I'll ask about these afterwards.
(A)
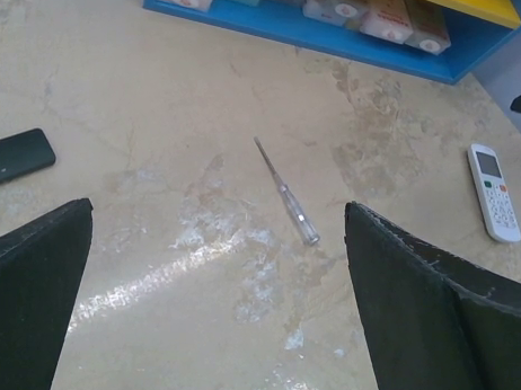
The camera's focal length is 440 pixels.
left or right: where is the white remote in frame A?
right

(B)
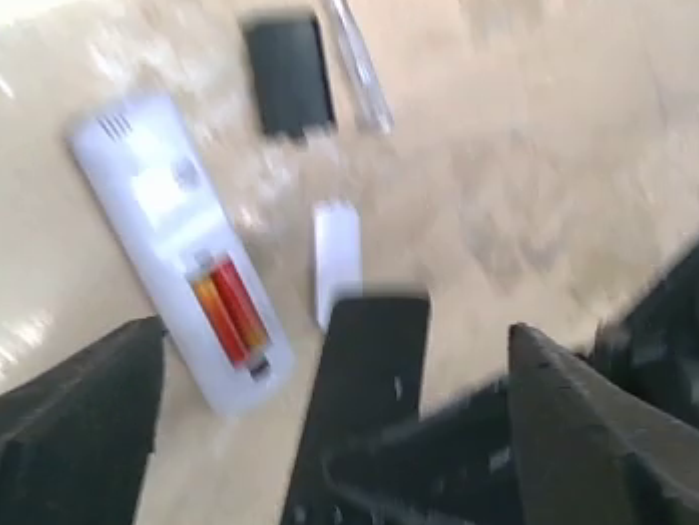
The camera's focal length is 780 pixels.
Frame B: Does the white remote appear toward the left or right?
left

